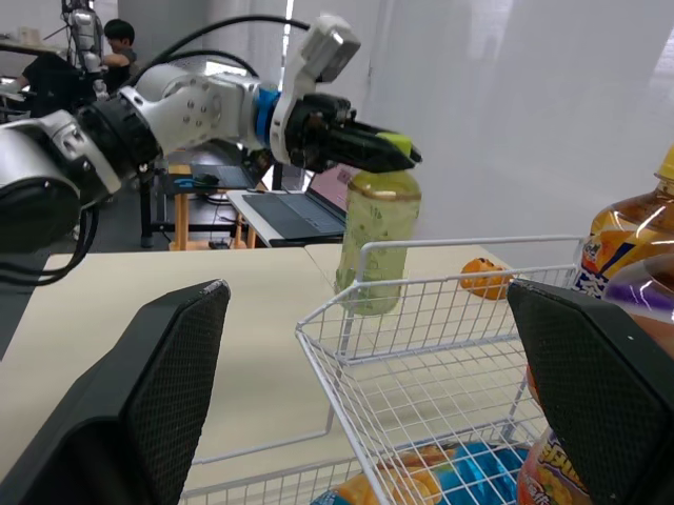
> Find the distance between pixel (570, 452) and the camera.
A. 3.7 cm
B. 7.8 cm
B.
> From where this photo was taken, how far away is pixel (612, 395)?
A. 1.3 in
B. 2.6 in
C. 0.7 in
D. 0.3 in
B.
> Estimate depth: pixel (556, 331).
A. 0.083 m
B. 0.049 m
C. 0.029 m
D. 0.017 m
A.
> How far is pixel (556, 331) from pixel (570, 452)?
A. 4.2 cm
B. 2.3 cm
B.
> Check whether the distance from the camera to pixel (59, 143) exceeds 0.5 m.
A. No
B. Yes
A.
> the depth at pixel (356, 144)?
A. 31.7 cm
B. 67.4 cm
A.
